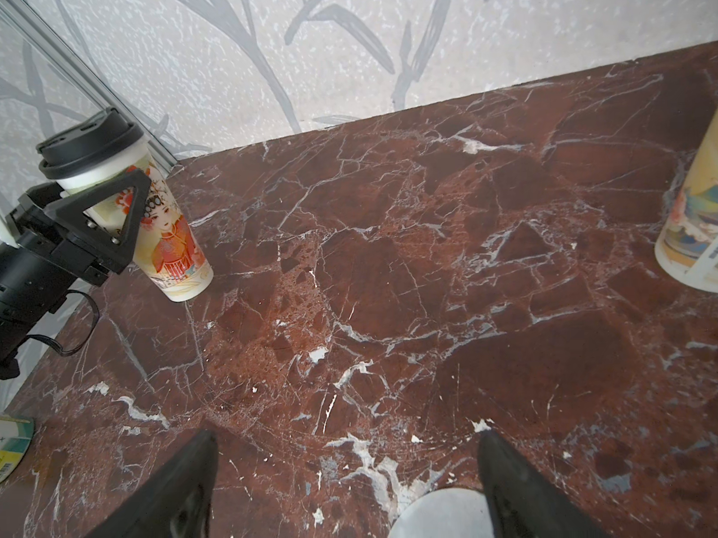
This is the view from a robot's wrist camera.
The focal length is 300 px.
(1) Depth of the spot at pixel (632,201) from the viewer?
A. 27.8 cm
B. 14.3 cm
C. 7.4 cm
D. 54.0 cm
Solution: A. 27.8 cm
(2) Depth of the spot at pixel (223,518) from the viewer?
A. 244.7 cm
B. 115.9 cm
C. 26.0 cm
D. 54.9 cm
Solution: C. 26.0 cm
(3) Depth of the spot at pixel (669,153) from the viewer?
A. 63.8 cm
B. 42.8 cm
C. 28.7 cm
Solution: C. 28.7 cm
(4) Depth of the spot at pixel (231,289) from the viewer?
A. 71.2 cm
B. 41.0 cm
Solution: B. 41.0 cm
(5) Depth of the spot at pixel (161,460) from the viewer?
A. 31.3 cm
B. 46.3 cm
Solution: A. 31.3 cm
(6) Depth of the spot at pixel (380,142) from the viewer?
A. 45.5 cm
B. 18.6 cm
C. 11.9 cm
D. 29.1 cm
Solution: A. 45.5 cm
